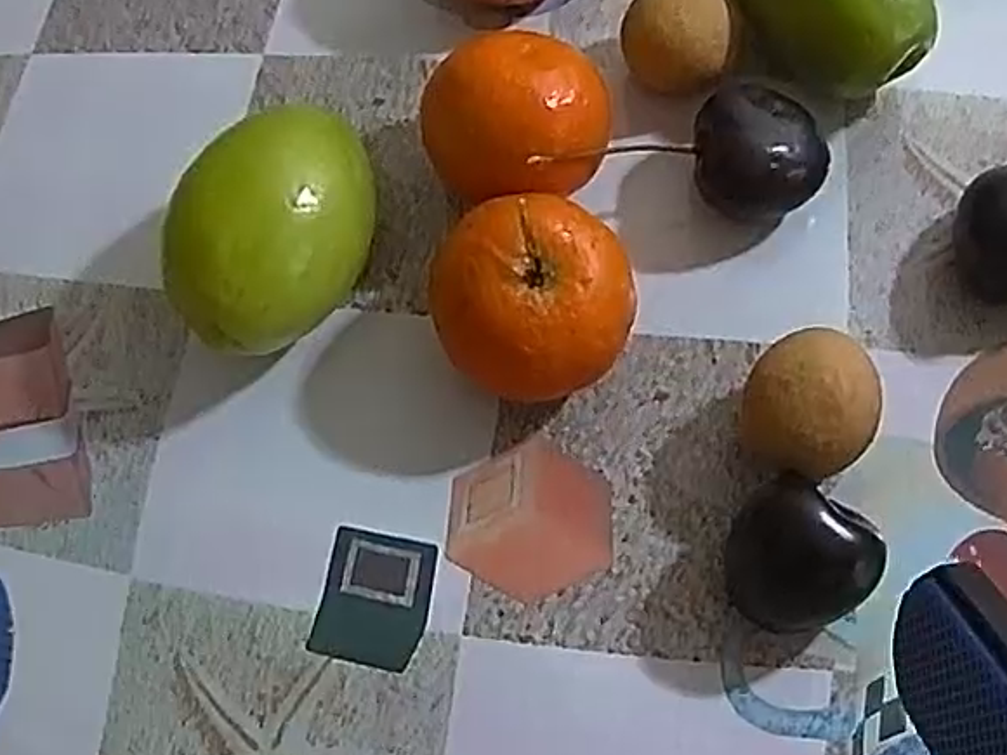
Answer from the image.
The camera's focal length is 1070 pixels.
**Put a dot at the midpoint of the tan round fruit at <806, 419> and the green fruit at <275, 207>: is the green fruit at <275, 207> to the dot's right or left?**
left

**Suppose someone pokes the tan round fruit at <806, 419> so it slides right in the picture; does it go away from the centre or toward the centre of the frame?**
away from the centre

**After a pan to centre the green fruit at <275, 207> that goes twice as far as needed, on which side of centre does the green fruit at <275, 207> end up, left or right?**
right

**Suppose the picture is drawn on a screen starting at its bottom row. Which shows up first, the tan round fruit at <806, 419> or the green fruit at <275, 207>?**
the tan round fruit

